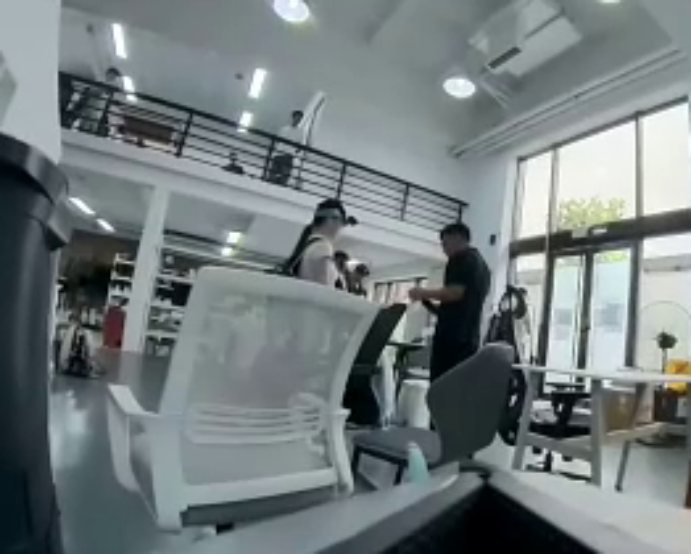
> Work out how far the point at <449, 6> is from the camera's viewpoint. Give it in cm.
I'd estimate 465.9 centimeters.
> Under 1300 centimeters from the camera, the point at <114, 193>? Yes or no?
Yes
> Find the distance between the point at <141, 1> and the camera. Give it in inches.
It's 192.7 inches away.
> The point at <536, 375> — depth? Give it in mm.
Depth: 1580 millimeters.
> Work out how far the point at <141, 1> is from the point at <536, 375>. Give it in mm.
approx 6554 millimeters
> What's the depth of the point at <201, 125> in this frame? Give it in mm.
I'd estimate 5720 millimeters.
